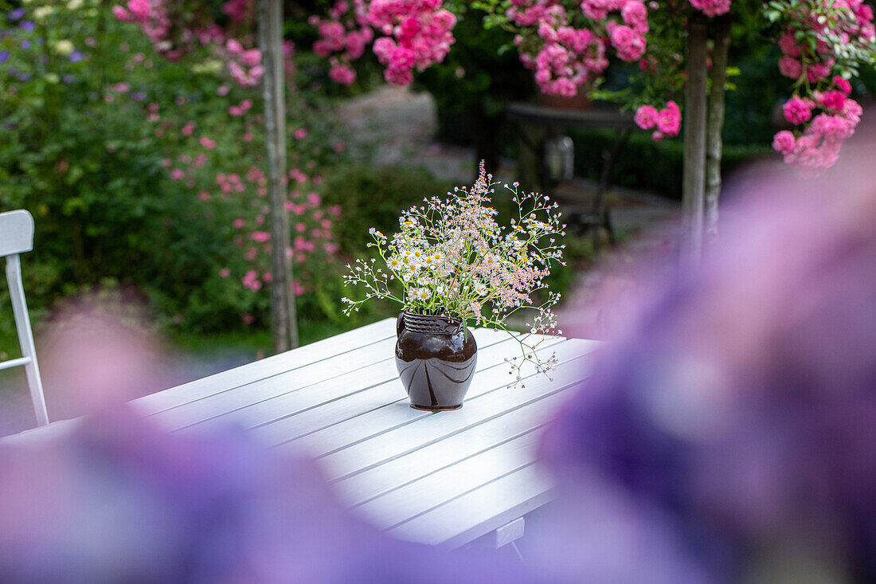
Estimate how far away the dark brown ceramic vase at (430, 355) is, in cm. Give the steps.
Endpoints: (435, 315), (435, 411)
Physical span ≈ 17.7 cm
Span in pixels = 411 − 315 = 96 px
Focal length ≈ 1970 px
Depth = focal length × physical span / span in pixels = 1970 × 17.7 / 96 = 363.2 cm
